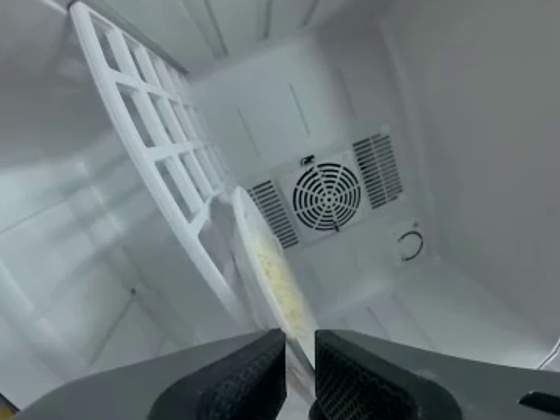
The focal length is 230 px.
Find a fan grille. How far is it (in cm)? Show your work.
Location: (325, 192)
Endpoints: (292, 195), (361, 195)
Size in pixels = 361 - 292 = 69 px
Real size ~ 8.2 cm
Depth = focal length * real size / size in pixels = 230 * 8.2 / 69 = 27.3 cm
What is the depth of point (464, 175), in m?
0.210
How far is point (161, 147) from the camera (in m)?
0.095
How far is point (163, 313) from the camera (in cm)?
26.5
